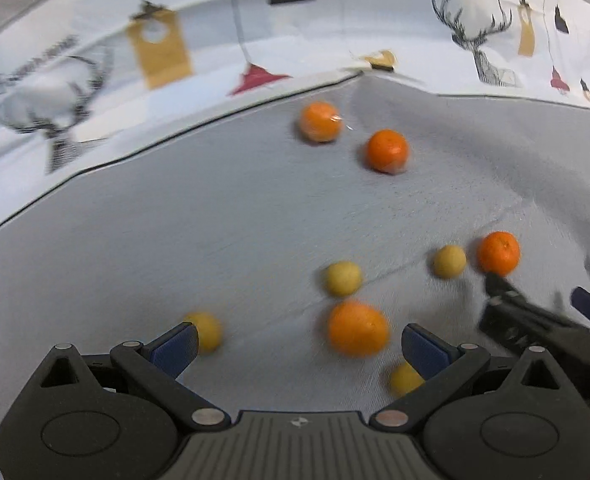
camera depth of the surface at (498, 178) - 26.3 cm.
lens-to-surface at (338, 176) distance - 26.8 cm.
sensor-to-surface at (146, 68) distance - 31.2 cm.
